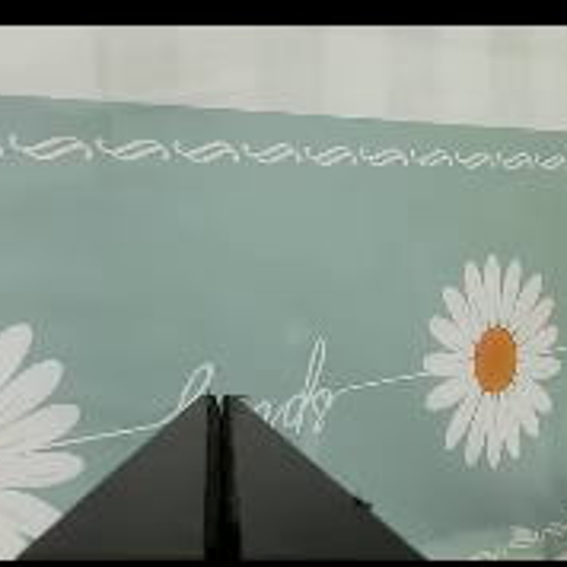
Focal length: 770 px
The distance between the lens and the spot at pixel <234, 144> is 337 mm.
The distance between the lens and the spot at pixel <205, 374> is 329 mm.
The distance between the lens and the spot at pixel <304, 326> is 362 mm.
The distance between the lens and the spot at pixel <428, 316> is 413 mm.
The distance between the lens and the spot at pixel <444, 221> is 419 mm.
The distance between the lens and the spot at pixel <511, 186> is 453 mm.
